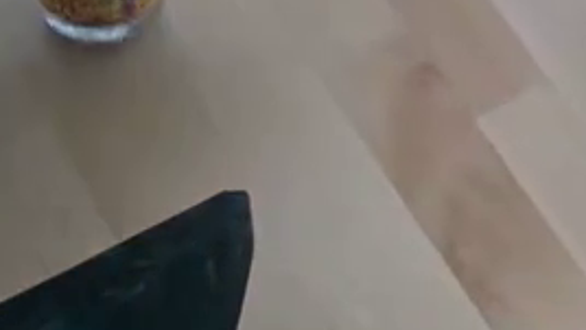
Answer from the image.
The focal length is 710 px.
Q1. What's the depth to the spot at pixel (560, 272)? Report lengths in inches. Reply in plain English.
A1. The depth is 10.4 in.

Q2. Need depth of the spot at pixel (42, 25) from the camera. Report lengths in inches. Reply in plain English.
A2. Depth: 10.6 in.

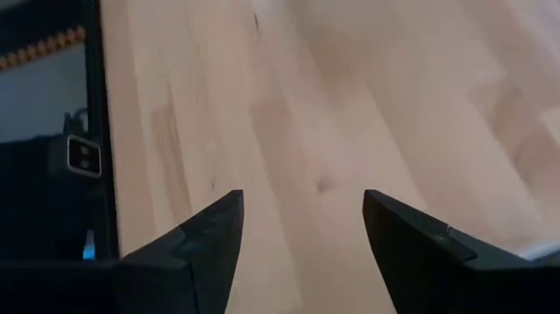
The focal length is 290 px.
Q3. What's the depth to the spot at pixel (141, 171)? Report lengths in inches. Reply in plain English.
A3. The depth is 13.8 in.

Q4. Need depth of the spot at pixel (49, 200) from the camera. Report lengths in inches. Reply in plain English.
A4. Depth: 14.0 in.

